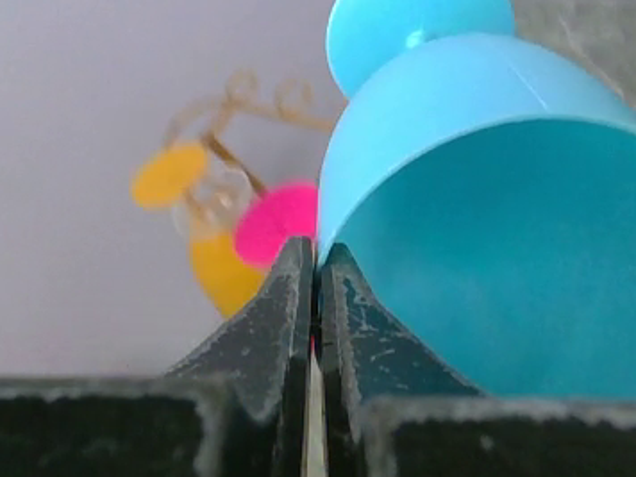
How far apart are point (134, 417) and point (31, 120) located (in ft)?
2.41

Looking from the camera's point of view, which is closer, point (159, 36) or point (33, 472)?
point (33, 472)

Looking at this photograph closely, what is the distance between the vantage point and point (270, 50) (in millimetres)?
894

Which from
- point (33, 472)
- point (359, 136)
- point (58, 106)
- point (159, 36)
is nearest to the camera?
point (33, 472)

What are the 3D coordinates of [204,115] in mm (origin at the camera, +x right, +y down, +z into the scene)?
(-140, -152, 855)

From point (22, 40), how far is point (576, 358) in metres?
0.66

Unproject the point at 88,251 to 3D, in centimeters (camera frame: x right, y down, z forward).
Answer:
(-25.8, 1.3, 79.6)

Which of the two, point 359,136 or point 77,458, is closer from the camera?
point 77,458

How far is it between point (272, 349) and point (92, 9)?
2.326 feet

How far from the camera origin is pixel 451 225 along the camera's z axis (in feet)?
0.64

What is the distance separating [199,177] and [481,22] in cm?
35.9

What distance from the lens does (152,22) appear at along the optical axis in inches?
30.10

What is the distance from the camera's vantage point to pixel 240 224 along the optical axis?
524mm

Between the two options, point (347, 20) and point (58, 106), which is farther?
point (58, 106)

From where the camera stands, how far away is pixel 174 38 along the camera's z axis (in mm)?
790

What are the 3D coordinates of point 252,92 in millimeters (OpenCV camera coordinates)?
(-83, -188, 885)

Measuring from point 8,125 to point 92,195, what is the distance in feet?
0.41

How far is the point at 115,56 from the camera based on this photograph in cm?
74.7

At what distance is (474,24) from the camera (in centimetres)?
26.4

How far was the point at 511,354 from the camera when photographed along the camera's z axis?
0.18 metres

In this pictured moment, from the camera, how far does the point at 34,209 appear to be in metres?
0.74

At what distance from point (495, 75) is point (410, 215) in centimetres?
6.3

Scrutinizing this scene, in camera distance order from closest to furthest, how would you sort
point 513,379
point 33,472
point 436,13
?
point 33,472, point 513,379, point 436,13
